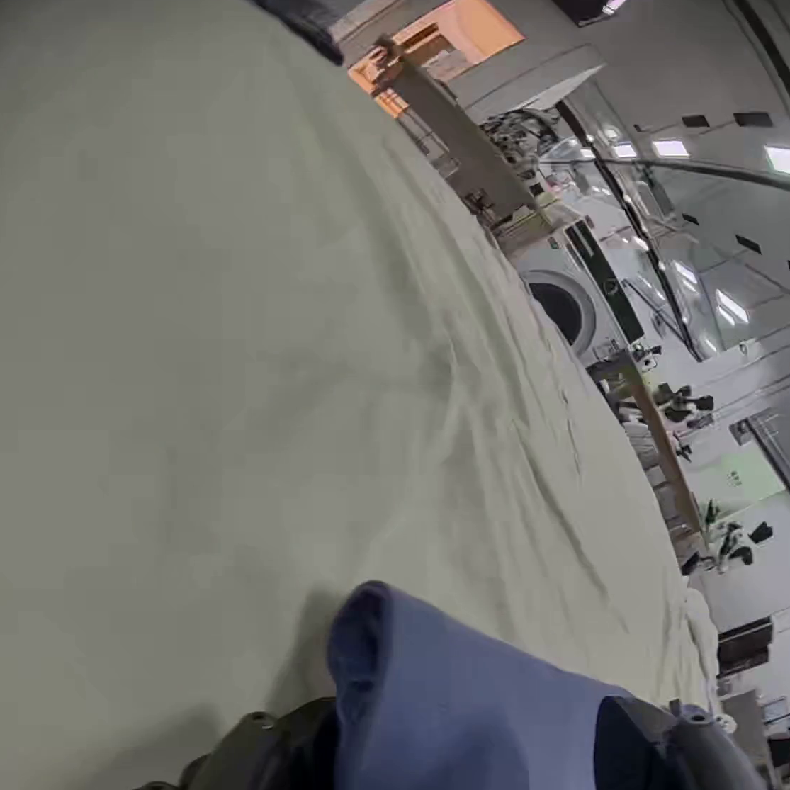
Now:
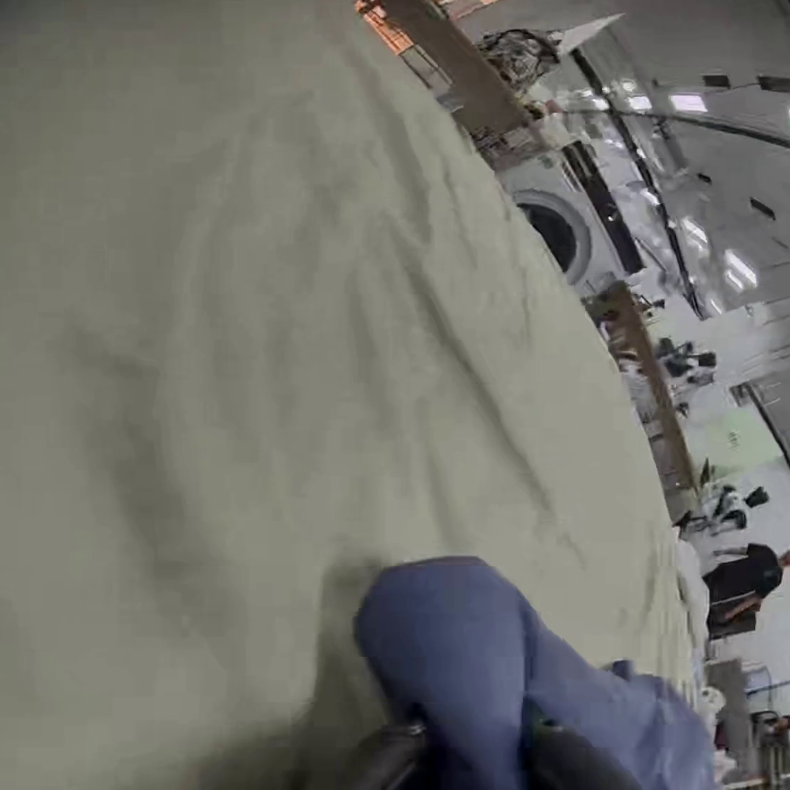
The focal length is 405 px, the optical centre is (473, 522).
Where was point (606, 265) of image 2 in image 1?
[609, 334]
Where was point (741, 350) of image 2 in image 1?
[737, 388]
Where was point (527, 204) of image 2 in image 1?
[536, 283]
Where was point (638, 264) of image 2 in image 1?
[638, 329]
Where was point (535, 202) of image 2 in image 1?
[543, 281]
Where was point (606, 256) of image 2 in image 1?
[609, 326]
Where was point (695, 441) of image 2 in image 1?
[698, 483]
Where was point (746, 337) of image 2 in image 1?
[741, 375]
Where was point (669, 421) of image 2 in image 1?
[671, 467]
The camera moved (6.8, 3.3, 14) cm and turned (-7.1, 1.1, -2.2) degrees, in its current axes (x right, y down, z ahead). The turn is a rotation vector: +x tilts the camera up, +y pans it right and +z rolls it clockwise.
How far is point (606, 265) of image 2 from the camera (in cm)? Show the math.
Same point in image 1: (609, 334)
Lens distortion: too large to triangulate
Depth ≈ 130.0 cm
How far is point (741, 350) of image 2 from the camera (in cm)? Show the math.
Same point in image 1: (737, 388)
Lens distortion: too large to triangulate
Depth ≈ 562.8 cm
